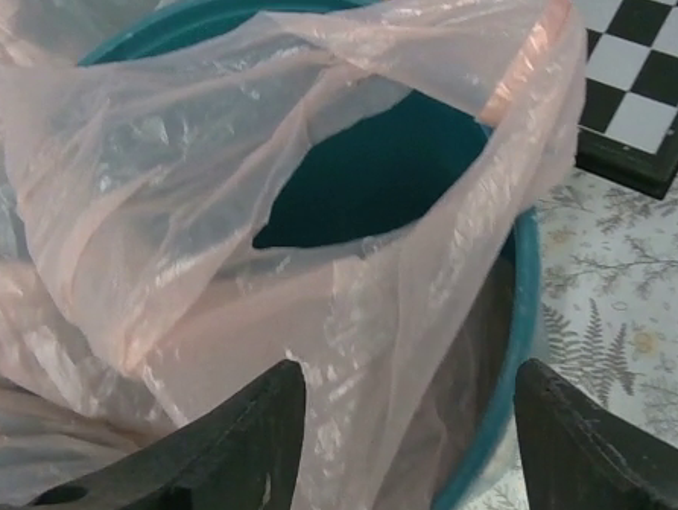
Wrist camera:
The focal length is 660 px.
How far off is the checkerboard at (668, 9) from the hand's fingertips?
Distance is 41.8 centimetres.

